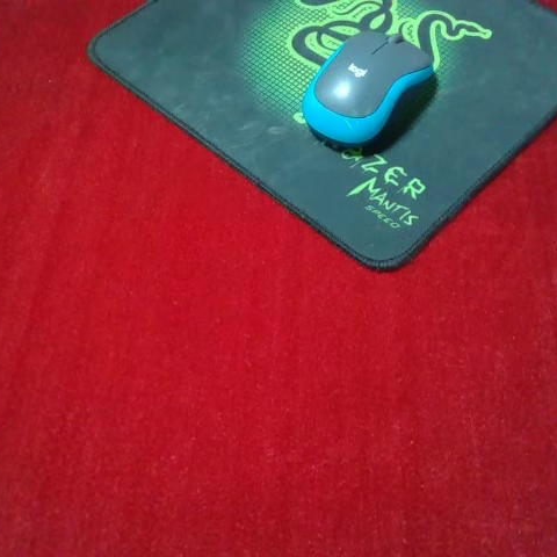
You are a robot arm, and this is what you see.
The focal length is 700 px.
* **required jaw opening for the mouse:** 5.1 cm.
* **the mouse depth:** 41.9 cm.
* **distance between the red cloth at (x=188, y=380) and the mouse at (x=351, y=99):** 19.1 cm.
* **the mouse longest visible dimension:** 8.3 cm.
